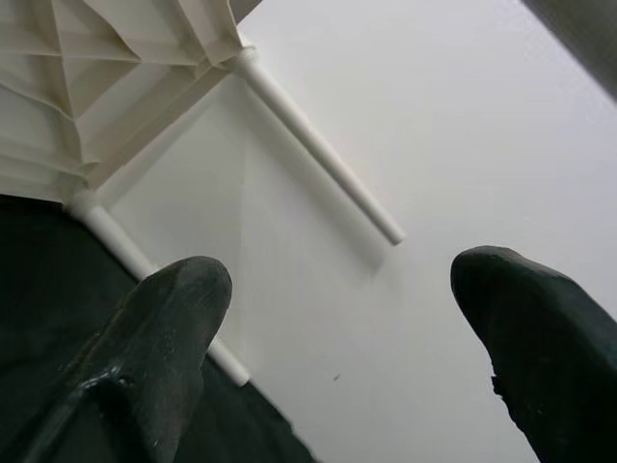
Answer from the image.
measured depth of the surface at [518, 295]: 78 mm.
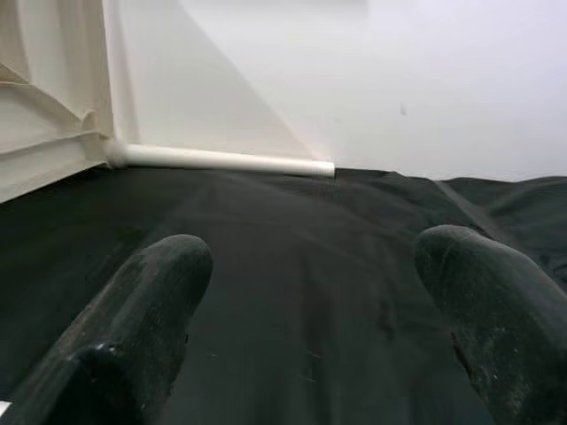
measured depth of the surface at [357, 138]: 603 mm.
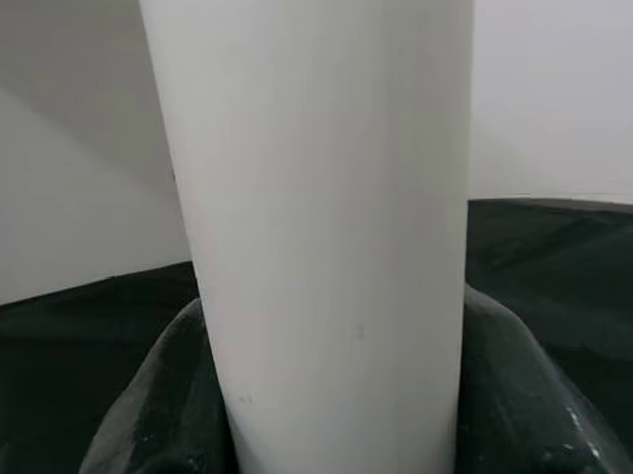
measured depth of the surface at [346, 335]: 57 mm.
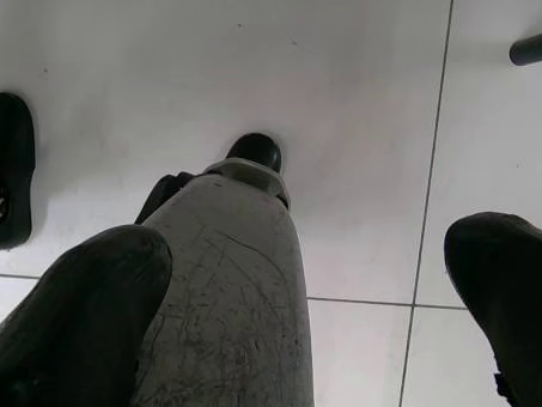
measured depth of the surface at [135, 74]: 544 mm.
